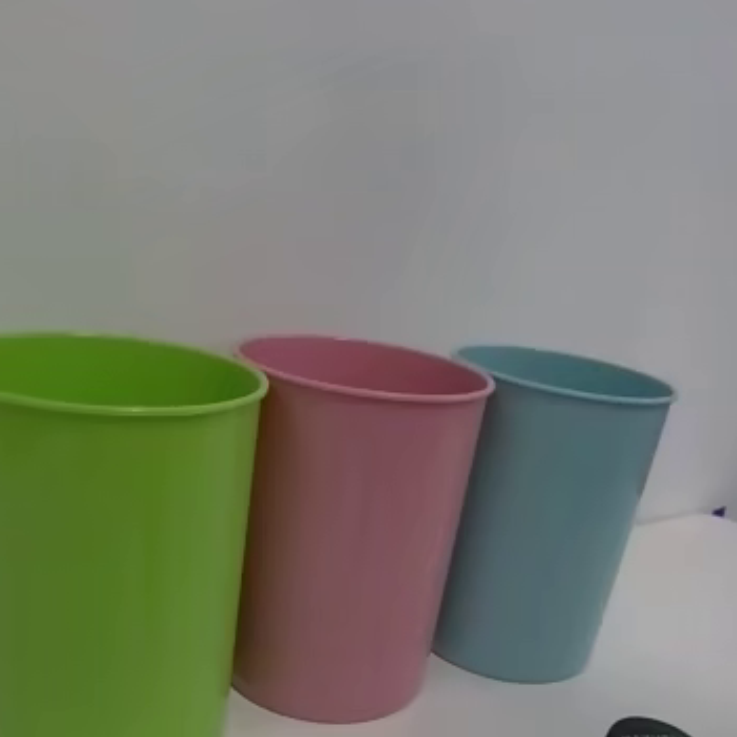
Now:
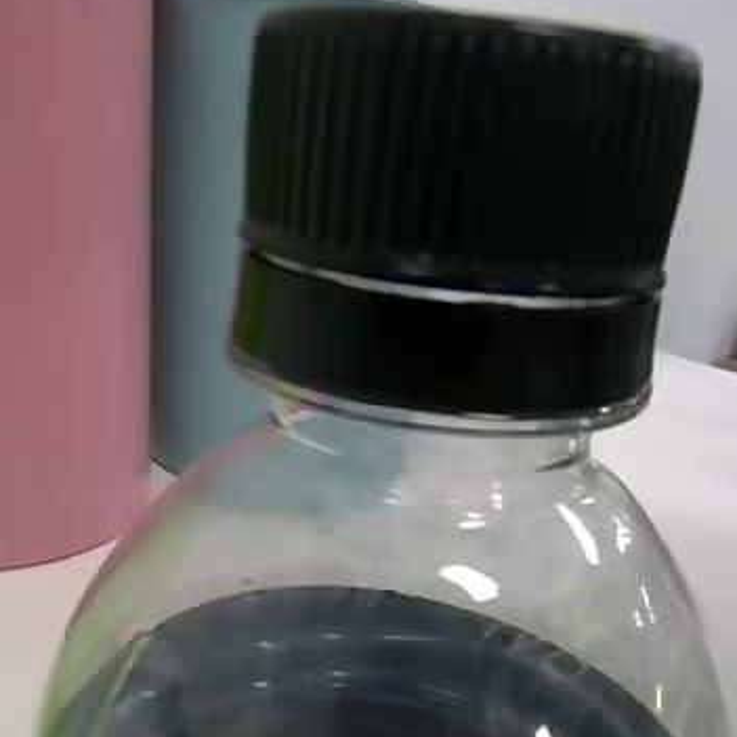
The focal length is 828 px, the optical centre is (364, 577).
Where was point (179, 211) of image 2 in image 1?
[473, 504]
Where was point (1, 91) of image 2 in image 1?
[409, 479]
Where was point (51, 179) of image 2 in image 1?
[422, 517]
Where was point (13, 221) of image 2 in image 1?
[399, 539]
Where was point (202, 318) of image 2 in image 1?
[476, 566]
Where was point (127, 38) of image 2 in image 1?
[472, 437]
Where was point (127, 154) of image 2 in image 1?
[459, 493]
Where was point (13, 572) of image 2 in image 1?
[349, 724]
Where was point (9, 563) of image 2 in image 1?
[348, 719]
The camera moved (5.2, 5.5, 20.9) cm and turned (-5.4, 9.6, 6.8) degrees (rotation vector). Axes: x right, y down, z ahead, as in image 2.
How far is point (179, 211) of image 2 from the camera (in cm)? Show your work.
In image 1: (473, 504)
Lens distortion: small
With the camera's turn undone = (473, 504) rotated by (5.4, -9.6, -6.8) degrees = (320, 421)
Disparity in y = 421 - 211 = 210 px
Pixels from centre = 421 - 577 = -156 px
Depth = (focal length * move down - pixels from centre * move ahead) / disparity = (828 * 5.5 - (-156) * 20.9) / 210 = (4554 - (-3260.4)) / 210 = 7814.4 / 210 = 37.2 cm
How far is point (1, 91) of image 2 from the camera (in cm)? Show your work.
In image 1: (409, 479)
Lens distortion: small
With the camera's turn undone = (409, 479) rotated by (5.4, -9.6, -6.8) degrees = (253, 401)
Disparity in y = 401 - 91 = 310 px
Pixels from centre = 401 - 577 = -176 px
Depth = (focal length * move down - pixels from centre * move ahead) / disparity = (828 * 5.5 - (-176) * 20.9) / 310 = (4554 - (-3678.4)) / 310 = 8232.4 / 310 = 26.6 cm
